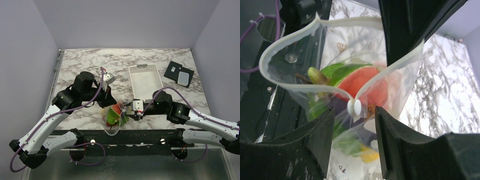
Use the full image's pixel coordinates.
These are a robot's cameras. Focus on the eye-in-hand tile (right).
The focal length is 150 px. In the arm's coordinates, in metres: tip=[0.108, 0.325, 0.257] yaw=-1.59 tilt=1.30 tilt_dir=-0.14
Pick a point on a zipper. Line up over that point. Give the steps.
Zipper: at (397, 63)
Spot straight below the gripper: (355, 110)
Gap right in the picture ≈ 0.023 m
Gap up in the picture ≈ 0.032 m
Picture right, in the arm's axes = (cos(yaw), sin(yaw)) = (cos(-1.59), sin(-1.59)) = (-0.019, -1.000)
Picture up, in the arm's axes = (-sin(yaw), cos(yaw)) = (1.000, -0.019)
Move = gap right × picture right + gap up × picture up = 0.023 × (-0.019, -1.000) + 0.032 × (1.000, -0.019) = (0.032, -0.024) m
New position = tip + move = (0.108, 0.325) + (0.032, -0.024) = (0.140, 0.301) m
Length of the move = √(0.032² + (-0.024)²) = 0.040 m
Lined up to begin with (within 0.02 m)? 0.040 ≥ 0.02, so no
